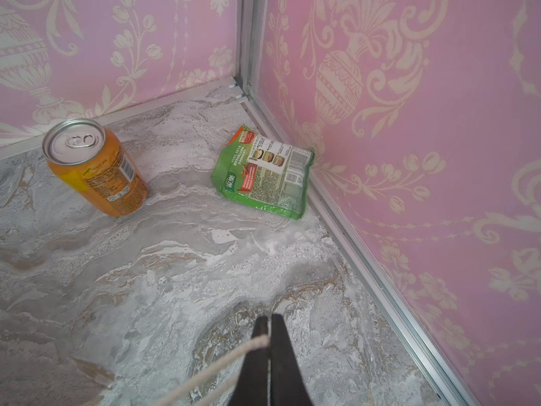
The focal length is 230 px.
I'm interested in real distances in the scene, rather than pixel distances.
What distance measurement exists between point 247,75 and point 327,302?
1.360 feet

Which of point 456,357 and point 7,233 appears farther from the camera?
point 456,357

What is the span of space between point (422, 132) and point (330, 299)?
21.7cm

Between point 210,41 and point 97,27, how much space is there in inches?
6.56

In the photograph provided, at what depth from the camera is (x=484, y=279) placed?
0.836 feet

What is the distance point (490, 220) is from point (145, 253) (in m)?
0.387

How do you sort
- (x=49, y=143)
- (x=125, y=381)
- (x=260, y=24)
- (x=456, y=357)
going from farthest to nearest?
(x=260, y=24) > (x=456, y=357) > (x=125, y=381) > (x=49, y=143)

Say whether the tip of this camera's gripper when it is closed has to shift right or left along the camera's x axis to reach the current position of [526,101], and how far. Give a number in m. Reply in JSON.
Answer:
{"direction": "right", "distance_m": 0.194}

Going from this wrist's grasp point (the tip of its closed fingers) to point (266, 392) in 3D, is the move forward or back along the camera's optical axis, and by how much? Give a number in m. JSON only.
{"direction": "back", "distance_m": 0.035}

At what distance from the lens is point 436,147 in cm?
24.0

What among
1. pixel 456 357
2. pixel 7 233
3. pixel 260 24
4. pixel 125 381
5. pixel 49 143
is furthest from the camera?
pixel 260 24

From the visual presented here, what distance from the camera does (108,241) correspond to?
0.294 metres

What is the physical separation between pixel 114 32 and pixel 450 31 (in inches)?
15.52

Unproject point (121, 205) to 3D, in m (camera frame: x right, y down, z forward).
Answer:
(-0.185, 0.003, 0.279)

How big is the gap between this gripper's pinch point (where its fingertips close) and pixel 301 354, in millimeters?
223

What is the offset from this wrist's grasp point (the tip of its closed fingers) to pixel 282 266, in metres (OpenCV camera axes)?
(0.017, 0.033, 0.221)

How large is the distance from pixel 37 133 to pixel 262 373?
1.581 ft

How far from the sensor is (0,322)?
24.4 centimetres

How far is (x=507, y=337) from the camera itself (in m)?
0.261

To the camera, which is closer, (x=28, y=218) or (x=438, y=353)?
(x=28, y=218)

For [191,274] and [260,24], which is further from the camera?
[260,24]

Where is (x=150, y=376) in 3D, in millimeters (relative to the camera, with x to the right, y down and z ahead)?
(-130, 175, 248)

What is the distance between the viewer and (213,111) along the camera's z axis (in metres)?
0.404

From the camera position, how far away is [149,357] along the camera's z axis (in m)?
0.254

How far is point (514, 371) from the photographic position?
0.271m

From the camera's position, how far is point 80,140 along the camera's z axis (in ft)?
0.716

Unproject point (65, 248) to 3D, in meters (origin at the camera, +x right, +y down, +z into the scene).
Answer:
(-0.258, 0.053, 0.282)
